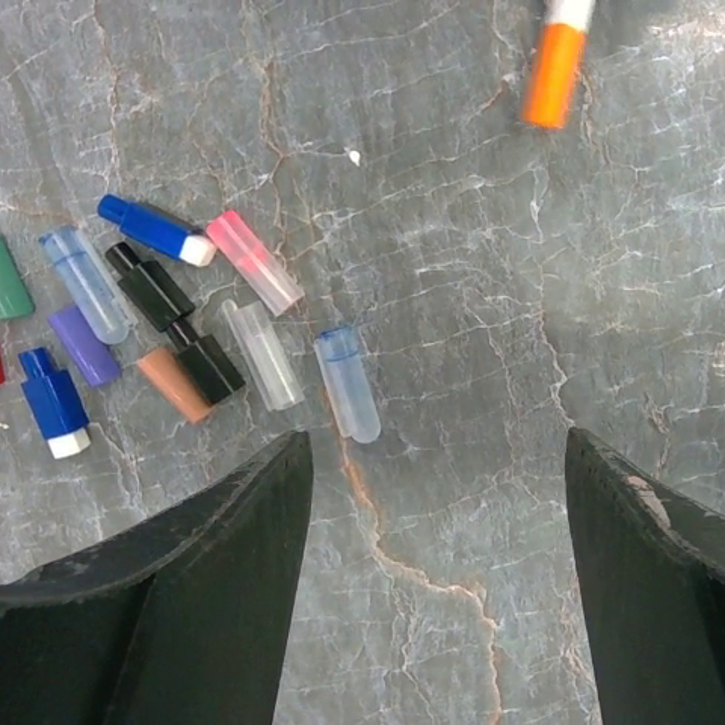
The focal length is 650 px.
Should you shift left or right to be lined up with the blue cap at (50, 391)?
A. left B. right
A.
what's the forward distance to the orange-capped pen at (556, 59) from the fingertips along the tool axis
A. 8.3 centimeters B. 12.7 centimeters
B.
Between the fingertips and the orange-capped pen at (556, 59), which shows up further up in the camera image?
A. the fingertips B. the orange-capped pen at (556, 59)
B.
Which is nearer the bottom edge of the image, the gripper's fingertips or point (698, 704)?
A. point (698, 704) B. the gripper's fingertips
A.
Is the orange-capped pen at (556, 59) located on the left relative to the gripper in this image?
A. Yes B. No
B.
